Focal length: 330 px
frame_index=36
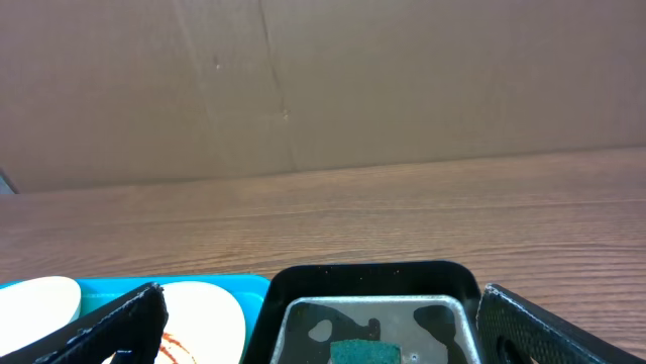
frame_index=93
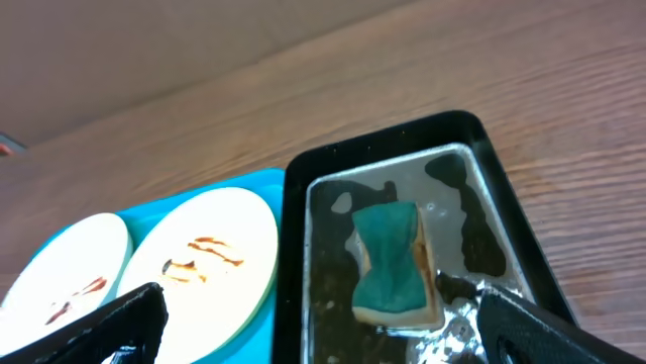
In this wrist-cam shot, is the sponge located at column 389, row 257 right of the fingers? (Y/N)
Y
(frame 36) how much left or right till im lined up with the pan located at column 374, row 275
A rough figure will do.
Probably 5 cm right.
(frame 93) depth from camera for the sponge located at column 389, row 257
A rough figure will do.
Its depth is about 25 cm.
